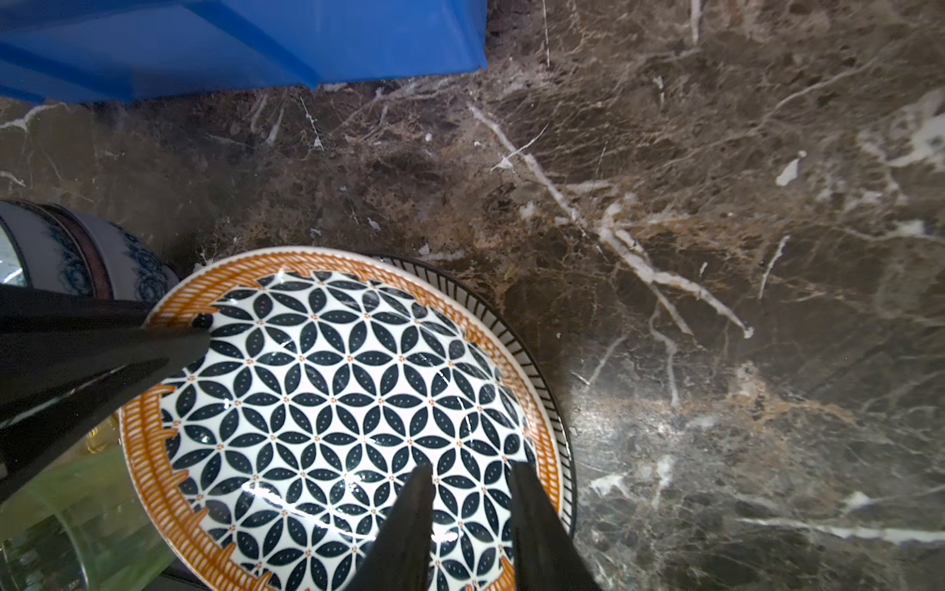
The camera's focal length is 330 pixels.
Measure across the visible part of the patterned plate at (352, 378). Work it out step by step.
Real size ≈ 19.7 cm
Opposite edges: (121, 419), (549, 419)
Size in pixels = 549 − 121 = 428 px
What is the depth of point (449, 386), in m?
0.164
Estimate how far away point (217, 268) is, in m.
0.134
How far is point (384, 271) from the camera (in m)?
0.130
